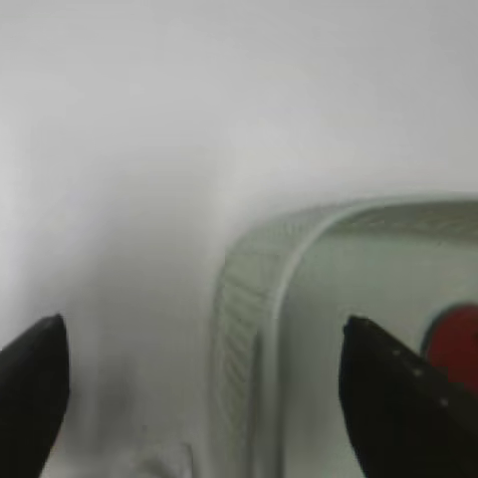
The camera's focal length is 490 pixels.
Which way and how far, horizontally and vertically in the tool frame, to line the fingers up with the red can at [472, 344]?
Right 5.0 in; down 2.4 in.
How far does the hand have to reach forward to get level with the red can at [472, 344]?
About 3.8 in.
